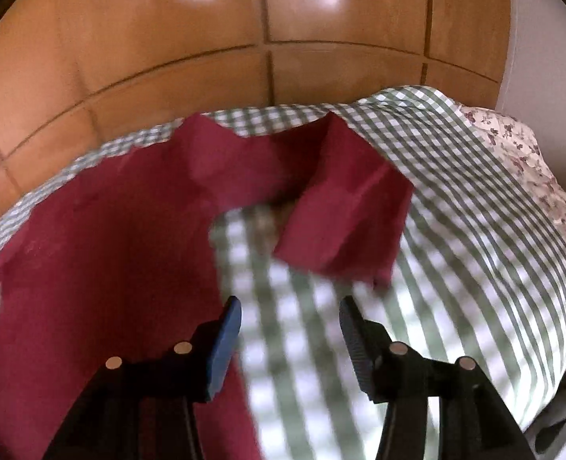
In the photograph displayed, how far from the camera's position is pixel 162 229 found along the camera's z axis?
20.3 centimetres

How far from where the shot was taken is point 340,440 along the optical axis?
98 mm

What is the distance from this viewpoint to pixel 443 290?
16.3cm

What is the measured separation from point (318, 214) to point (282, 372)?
121 millimetres

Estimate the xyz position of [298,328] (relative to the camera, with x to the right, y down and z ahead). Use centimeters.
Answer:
(1.0, 6.5, 15.2)

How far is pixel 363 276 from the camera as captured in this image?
17.1 centimetres

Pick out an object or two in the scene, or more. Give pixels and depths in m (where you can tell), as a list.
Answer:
- checked cloth (467, 223): 0.219 m
- white wall (546, 57)
- floral fabric (546, 183)

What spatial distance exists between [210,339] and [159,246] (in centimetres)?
13.5

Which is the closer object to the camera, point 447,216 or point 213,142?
point 447,216

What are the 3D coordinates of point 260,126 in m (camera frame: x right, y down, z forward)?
(-0.037, -0.166, 0.367)

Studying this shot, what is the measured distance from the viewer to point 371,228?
0.643ft

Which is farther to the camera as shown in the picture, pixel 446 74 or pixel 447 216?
pixel 446 74

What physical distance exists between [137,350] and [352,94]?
23.03 inches

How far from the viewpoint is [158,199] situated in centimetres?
23.3

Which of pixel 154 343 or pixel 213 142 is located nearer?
pixel 154 343

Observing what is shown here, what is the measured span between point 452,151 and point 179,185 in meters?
0.420

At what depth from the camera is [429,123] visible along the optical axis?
0.375 m

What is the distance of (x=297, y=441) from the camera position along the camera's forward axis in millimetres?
100
